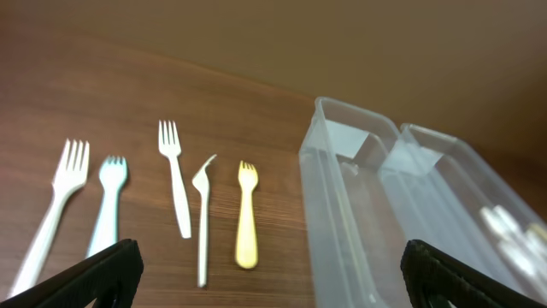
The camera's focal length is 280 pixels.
Mirror this picture across its horizontal midline: is the white handle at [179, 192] now right or left of centre?
Answer: Left.
Would a small leftward shift of the gripper, as seen by the wrist camera, take it away from or toward the white handle?
Answer: Toward.
